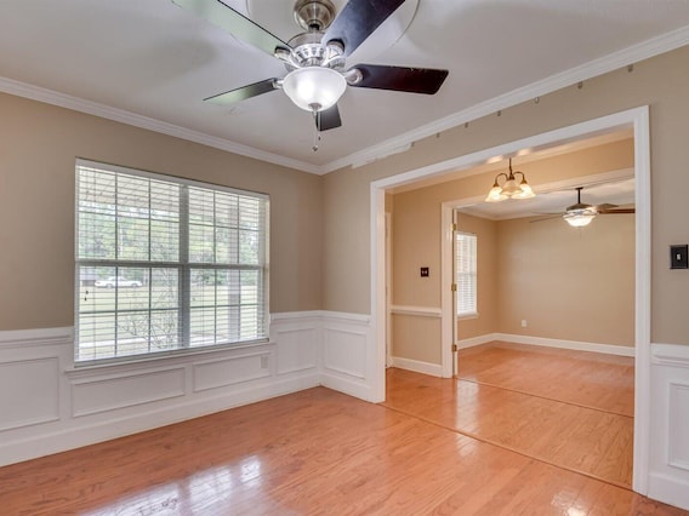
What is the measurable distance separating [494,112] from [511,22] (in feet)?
3.12

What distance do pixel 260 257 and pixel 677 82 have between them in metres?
3.44

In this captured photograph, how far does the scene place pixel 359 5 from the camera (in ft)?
4.32

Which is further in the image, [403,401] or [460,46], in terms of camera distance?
[403,401]

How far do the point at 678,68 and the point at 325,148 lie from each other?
2.69 m

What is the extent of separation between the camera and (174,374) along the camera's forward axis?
126 inches

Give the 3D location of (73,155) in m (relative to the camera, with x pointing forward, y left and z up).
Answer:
(2.71, 2.10, 0.79)

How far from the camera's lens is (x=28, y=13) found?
70.8 inches

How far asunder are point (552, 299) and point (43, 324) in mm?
7349

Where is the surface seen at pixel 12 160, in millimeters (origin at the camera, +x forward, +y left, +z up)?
(2470, 2359, 694)

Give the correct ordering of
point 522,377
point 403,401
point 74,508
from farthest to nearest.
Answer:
point 522,377 → point 403,401 → point 74,508

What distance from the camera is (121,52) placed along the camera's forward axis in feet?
7.00

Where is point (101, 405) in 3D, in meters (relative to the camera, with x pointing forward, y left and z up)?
(2.78, 1.93, -1.16)

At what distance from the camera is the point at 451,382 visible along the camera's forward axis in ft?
15.0

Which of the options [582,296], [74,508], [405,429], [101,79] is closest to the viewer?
[74,508]

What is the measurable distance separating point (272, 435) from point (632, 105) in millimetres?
3410

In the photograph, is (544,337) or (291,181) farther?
(544,337)

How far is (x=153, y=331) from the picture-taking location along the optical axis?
10.1ft

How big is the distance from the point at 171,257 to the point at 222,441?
5.32 feet

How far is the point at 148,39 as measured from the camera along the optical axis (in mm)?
2009

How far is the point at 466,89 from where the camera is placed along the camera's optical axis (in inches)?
104

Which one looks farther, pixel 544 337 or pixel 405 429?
pixel 544 337

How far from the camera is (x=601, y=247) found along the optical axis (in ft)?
20.9
